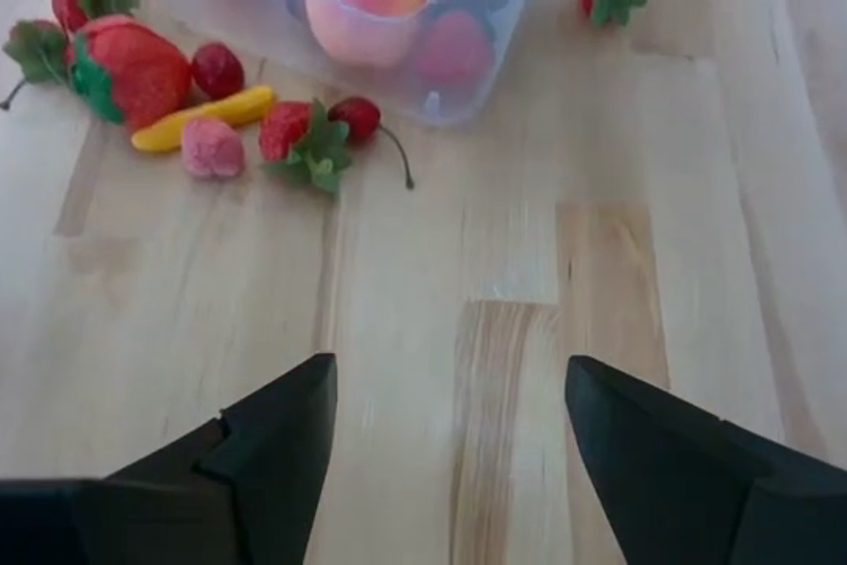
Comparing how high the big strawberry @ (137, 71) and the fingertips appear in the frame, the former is higher.
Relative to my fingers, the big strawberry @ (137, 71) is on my left.
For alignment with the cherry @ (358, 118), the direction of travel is left.
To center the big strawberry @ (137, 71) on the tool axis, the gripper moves 12 cm to the left and 7 cm up.
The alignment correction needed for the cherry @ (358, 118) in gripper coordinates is 3 cm to the left and 5 cm up.
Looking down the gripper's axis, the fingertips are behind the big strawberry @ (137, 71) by 13 cm.
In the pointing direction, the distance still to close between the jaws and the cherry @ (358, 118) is 14 cm.
